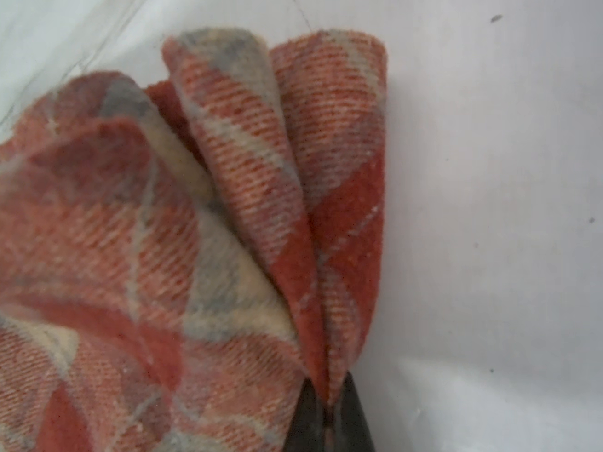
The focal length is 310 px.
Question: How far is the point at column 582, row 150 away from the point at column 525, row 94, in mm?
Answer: Roughly 20 millimetres

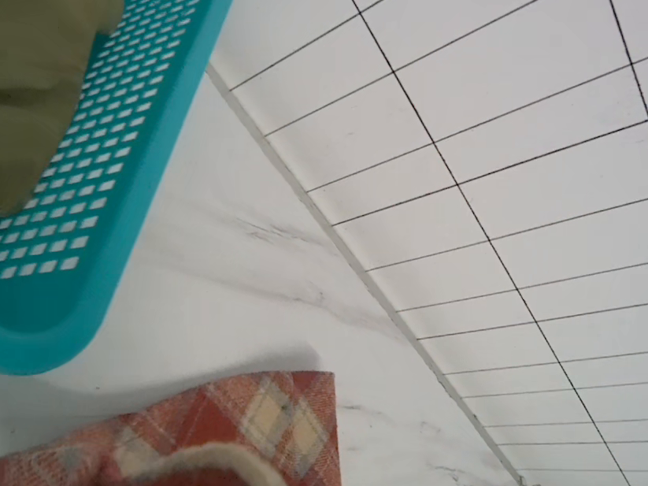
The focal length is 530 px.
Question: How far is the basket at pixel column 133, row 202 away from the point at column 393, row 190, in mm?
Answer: Roughly 350 millimetres

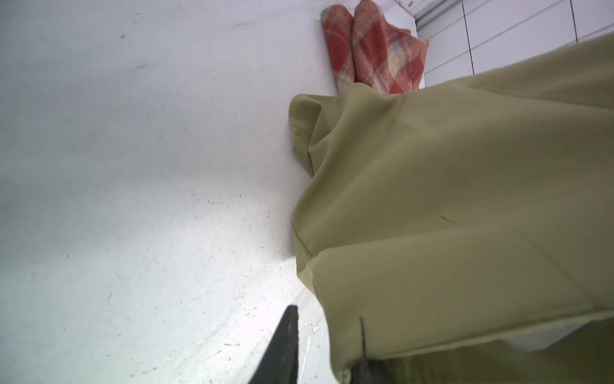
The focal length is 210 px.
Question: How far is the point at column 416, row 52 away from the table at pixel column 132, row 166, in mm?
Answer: Roughly 438 millimetres

